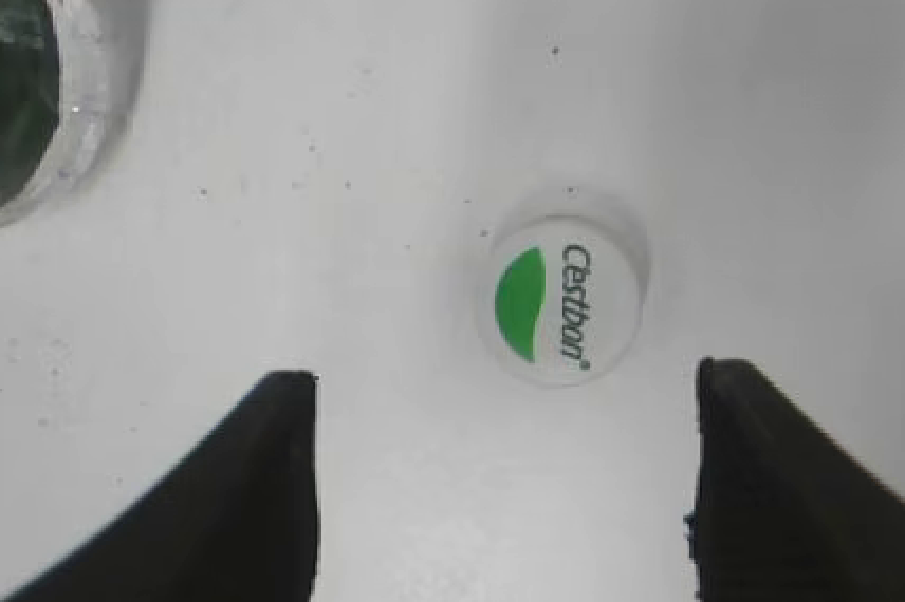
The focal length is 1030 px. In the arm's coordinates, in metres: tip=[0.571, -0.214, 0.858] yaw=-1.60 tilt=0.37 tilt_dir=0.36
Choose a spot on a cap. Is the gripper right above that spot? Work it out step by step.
Cap: pixel (565, 303)
Spot straight below the gripper: (553, 343)
Offset right in the picture ~ 0.002 m
Offset up in the picture ~ 0.007 m
Picture right, in the arm's axes = (cos(yaw), sin(yaw)) = (cos(-1.60), sin(-1.60)) = (-0.029, -1.000)
Picture up, in the arm's axes = (-sin(yaw), cos(yaw)) = (1.000, -0.029)
Move = offset right * picture right + offset up * picture up = 0.002 * (-0.029, -1.000) + 0.007 * (1.000, -0.029) = (0.007, -0.002) m
New position = tip + move = (0.571, -0.214) + (0.007, -0.002) = (0.578, -0.216) m
Length of the move = sqrt(0.007**2 + (-0.002)**2) = 0.007 m
Lined up (within 0.02 m)? 0.007 < 0.02, so yes
